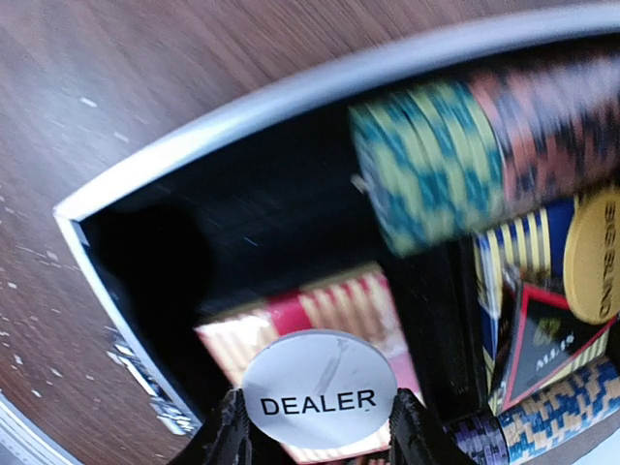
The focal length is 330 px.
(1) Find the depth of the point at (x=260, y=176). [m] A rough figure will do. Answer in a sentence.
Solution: The point at (x=260, y=176) lies at roughly 0.10 meters from the camera.
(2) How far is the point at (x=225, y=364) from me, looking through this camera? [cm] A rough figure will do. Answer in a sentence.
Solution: Seen from the camera, the point at (x=225, y=364) lies at a depth of 11 centimeters.
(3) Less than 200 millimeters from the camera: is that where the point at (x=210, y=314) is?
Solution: Yes.
